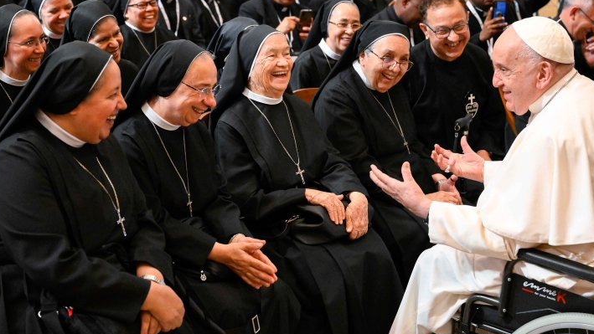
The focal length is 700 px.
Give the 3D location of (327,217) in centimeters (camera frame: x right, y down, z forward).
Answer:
(15, 26, 357)

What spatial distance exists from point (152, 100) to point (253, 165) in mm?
691

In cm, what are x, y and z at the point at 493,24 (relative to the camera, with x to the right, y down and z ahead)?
(173, -125, 613)

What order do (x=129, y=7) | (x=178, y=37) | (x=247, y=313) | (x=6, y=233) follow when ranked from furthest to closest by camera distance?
(x=178, y=37)
(x=129, y=7)
(x=247, y=313)
(x=6, y=233)

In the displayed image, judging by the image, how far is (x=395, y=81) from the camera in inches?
172

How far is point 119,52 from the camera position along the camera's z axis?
15.7 ft

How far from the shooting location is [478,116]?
5180 mm

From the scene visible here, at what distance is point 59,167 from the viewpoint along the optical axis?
260 cm

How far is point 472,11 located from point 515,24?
14.8ft

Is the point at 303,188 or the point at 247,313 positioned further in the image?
the point at 303,188

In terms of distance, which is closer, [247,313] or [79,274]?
[79,274]

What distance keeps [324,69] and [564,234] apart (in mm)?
3435

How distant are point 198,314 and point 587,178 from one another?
5.36ft

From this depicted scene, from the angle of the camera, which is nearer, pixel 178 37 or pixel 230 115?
pixel 230 115

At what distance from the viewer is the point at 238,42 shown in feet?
12.7

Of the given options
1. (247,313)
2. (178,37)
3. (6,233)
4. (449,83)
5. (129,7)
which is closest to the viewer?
(6,233)

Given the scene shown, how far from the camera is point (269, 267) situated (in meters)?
3.09

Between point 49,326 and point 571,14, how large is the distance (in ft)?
15.4

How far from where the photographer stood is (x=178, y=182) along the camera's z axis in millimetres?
3314

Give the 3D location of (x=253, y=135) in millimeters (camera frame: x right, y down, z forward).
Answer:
(-232, -170, 3756)

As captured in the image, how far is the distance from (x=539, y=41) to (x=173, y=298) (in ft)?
5.89

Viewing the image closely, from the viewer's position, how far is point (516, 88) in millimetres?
2980

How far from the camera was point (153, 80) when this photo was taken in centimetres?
322
